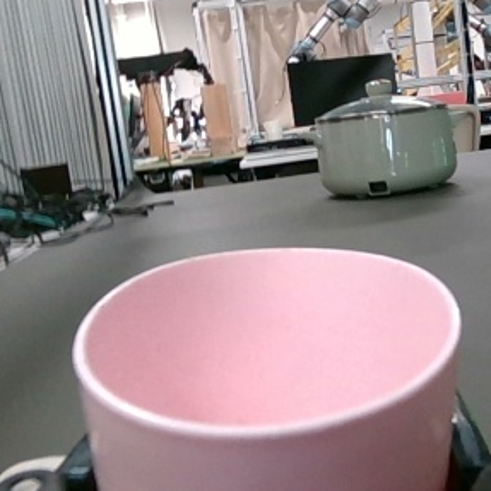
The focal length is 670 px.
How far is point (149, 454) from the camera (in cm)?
9.5
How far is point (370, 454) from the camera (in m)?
0.096
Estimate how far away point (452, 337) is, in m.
0.117
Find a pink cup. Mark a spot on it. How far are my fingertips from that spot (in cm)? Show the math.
Where the fingertips would meet: pixel (294, 444), depth: about 16.4 cm
Pink cup: pixel (271, 387), depth: about 15.6 cm
Forward = object depth - fingertip depth = 15.6 - 16.4 = -0.8 cm
Right of the fingertips: about -0.5 cm
Down from the fingertips: about -1.6 cm
Total distance = sqrt(forward^2 + right^2 + down^2) = sqrt((-0.8)^2 + (-0.5)^2 + (-1.6)^2) = 1.9 cm
